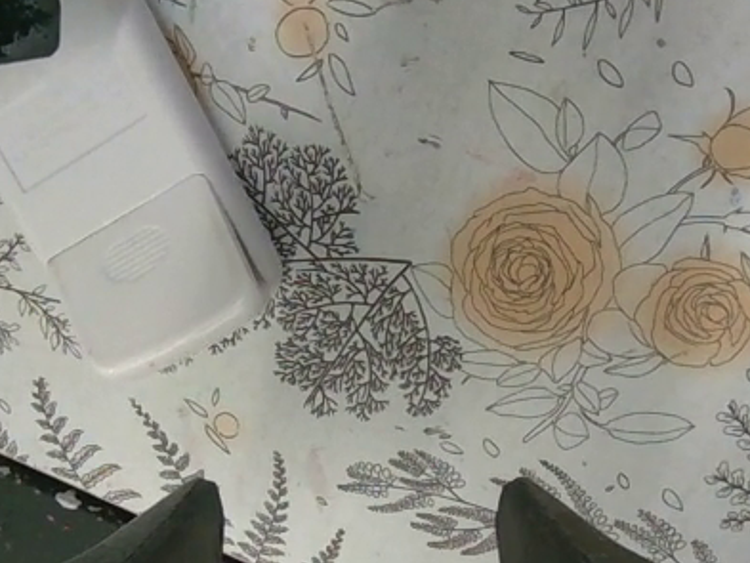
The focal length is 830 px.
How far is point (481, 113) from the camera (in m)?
0.19
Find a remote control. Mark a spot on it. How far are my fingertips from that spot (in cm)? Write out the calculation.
Where the fingertips would meet: at (358, 498), depth ≈ 14.9 cm
Remote control: at (121, 197), depth ≈ 19.6 cm
Forward = object depth − fingertip depth = 19.6 − 14.9 = 4.7 cm
Right of the fingertips ≈ -5.7 cm
Down from the fingertips ≈ -6.6 cm
Total distance = √(forward² + right² + down²) = √(4.7² + (-5.7)² + (-6.6)²) = 9.9 cm
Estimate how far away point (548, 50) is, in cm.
18.4
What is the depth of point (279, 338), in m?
0.22
